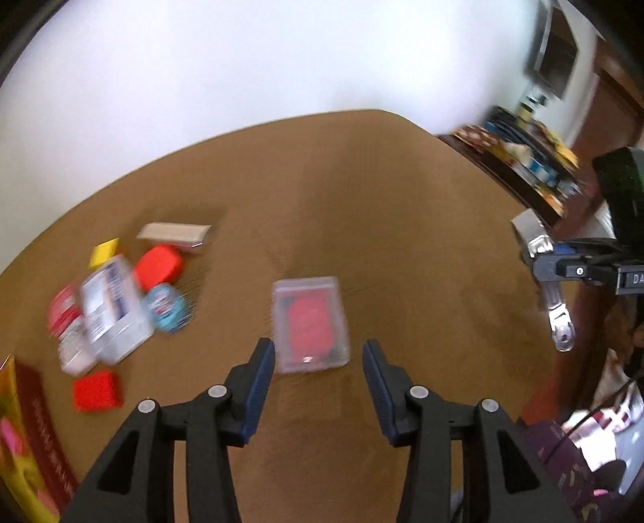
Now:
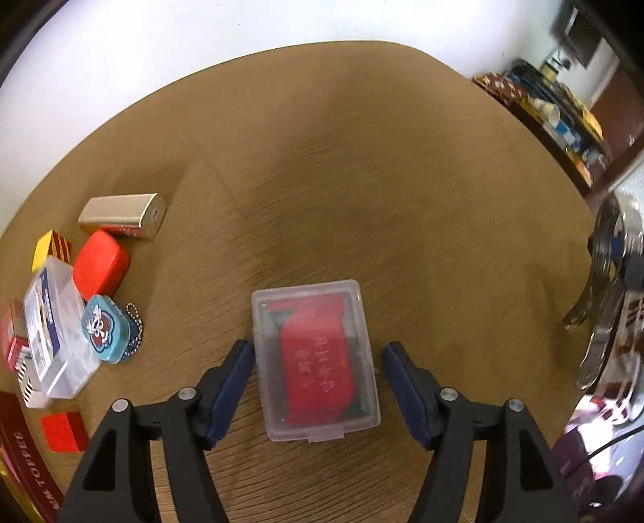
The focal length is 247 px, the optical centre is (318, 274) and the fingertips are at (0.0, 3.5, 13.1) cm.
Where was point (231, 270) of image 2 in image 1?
[259, 276]
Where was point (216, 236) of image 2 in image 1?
[248, 253]
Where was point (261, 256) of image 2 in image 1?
[279, 268]
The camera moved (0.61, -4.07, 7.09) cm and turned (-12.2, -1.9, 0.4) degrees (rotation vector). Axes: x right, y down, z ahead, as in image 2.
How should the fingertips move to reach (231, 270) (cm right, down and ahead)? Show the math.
Match in image 1: (259, 276)
Lens distortion: small
With the camera's turn undone = (259, 276) rotated by (12.2, 1.9, -0.4) degrees = (266, 223)
Shift in y = 223 - 270 = -47 px
Pixels from centre = 223 - 274 = -51 px
Depth = (focal length * move down - pixels from centre * move ahead) / shift = (247 * (-4.07) - (-51) * 7.09) / (-47) = (-1005.29 - (-361.59)) / (-47) = -643.7 / (-47) = 13.7 cm
Right of the camera ~ -5.1 cm
Down from the camera ~ -0.3 cm
Offset = (right, down, depth) - fingertips = (-5.1, -0.3, 13.7) - (0.0, 3.5, 13.1) = (-5.1, -3.8, 0.6) cm
Between the fingers? no
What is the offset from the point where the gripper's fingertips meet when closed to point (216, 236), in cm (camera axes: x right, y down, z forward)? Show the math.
Match in image 1: (248, 253)
Lens distortion: too large to triangulate
Depth by eye ~ 14.3 cm
Right of the camera ~ -6.4 cm
Down from the camera ~ -2.4 cm
Offset = (right, down, depth) - fingertips = (-6.4, -2.4, 14.3) - (0.0, 3.5, 13.1) = (-6.4, -5.9, 1.2) cm
Between the fingers? no
